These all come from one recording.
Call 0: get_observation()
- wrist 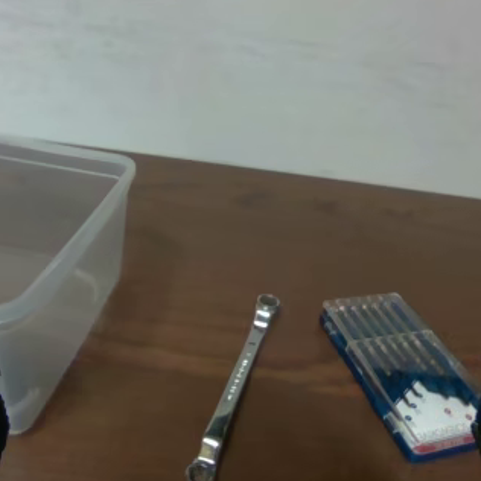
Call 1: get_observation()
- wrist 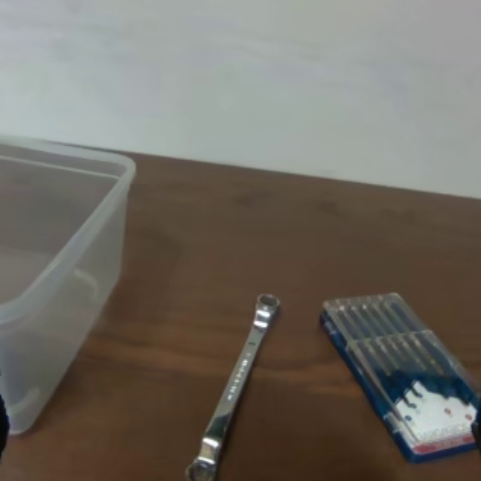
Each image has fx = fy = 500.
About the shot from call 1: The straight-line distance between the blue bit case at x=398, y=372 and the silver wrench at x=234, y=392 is 11.4 cm.
